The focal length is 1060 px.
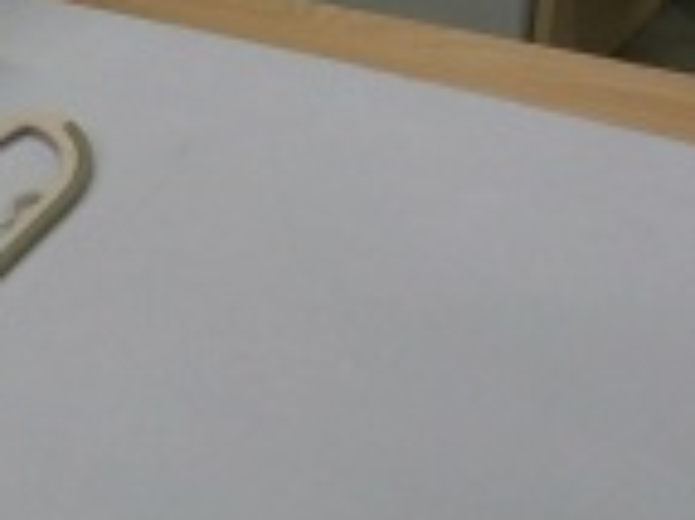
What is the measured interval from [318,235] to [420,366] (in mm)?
77

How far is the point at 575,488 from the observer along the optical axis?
28.7 cm

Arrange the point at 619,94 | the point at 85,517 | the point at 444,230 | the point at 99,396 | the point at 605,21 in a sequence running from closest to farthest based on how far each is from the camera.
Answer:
the point at 85,517 → the point at 99,396 → the point at 444,230 → the point at 619,94 → the point at 605,21

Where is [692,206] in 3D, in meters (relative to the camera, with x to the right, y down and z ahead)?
(0.113, -0.016, 0.394)

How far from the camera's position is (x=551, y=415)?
310 millimetres

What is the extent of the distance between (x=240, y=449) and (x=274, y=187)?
139 mm

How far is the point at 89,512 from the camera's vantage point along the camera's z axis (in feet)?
0.904

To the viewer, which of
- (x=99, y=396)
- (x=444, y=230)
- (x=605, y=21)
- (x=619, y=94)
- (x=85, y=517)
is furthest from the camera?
(x=605, y=21)

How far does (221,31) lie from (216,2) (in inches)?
1.76

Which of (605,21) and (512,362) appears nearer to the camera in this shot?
(512,362)

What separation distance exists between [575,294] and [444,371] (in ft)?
0.185

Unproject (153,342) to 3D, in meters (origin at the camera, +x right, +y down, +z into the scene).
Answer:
(-0.062, 0.026, 0.334)

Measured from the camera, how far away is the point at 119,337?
1.105ft

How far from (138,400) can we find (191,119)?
17.7 cm

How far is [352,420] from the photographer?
0.306 meters

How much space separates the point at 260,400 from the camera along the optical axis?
12.33 inches

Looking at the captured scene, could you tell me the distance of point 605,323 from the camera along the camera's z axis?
1.126ft

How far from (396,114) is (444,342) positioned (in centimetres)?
14.7

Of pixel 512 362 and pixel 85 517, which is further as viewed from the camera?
pixel 512 362

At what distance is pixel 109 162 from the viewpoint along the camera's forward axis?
42.8 centimetres

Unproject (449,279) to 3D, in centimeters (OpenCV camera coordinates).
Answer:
(3.1, 0.7, 36.2)

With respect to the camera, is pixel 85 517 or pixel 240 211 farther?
pixel 240 211

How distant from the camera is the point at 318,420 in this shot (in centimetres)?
30.6
